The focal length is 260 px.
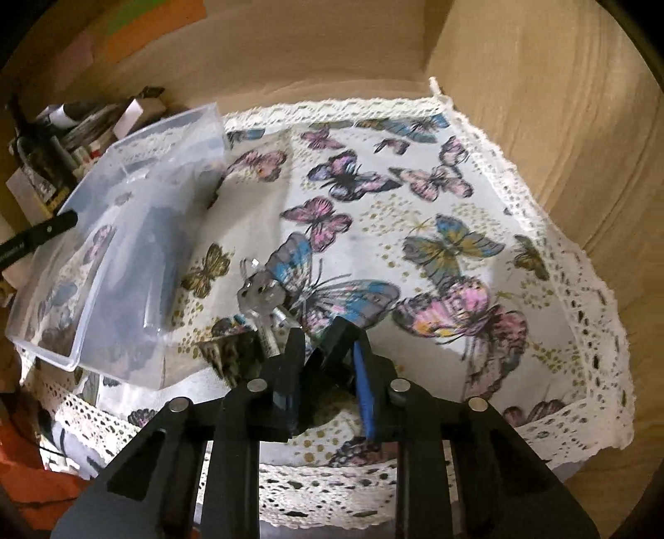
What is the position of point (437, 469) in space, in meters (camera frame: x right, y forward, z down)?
(0.027, 0.044, 0.047)

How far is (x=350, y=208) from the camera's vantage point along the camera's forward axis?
19.2 cm

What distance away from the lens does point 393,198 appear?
0.19 meters

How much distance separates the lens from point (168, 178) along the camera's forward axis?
0.16 m

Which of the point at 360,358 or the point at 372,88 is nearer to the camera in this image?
the point at 360,358

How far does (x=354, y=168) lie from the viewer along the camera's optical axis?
0.22 metres

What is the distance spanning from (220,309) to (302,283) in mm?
55

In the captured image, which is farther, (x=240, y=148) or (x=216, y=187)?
(x=240, y=148)

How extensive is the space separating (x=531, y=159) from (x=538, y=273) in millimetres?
86

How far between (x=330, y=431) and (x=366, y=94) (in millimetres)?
422

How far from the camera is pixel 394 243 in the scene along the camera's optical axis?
16.8 cm

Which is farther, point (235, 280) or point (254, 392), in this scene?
point (235, 280)

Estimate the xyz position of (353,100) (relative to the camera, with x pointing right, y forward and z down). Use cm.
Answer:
(3.6, 27.3, -22.4)

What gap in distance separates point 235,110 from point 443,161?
0.33 meters

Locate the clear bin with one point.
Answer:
(125, 232)

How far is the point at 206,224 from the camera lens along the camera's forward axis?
7.87 inches

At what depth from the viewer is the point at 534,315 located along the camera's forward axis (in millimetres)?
115

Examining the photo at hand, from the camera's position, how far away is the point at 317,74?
29.8 cm
